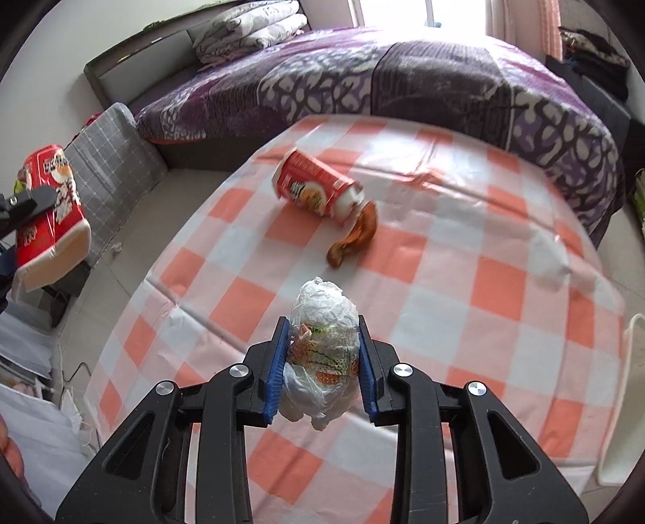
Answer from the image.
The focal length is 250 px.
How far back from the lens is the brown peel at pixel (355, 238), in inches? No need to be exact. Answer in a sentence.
From the lens, the brown peel at pixel (355, 238) is about 9 in away.
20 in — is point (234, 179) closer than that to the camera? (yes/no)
yes
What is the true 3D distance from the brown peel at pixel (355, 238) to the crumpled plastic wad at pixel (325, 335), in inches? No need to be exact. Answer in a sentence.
A straight line from the brown peel at pixel (355, 238) to the crumpled plastic wad at pixel (325, 335) would be 6 in long.
